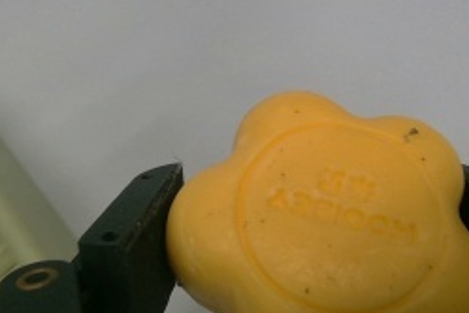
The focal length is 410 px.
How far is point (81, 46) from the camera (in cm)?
18.4
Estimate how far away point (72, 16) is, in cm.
18.9
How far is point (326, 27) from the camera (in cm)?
18.5
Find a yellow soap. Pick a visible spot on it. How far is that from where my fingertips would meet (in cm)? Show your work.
Where the fingertips would meet: at (306, 195), depth: about 11.4 cm
Yellow soap: at (324, 251), depth: about 6.5 cm
Ahead = object depth - fingertip depth = 6.5 - 11.4 = -4.9 cm
Right of the fingertips: about -0.1 cm
Down from the fingertips: about 0.6 cm
Total distance = sqrt(ahead^2 + right^2 + down^2) = sqrt((-4.9)^2 + (-0.1)^2 + 0.6^2) = 4.9 cm
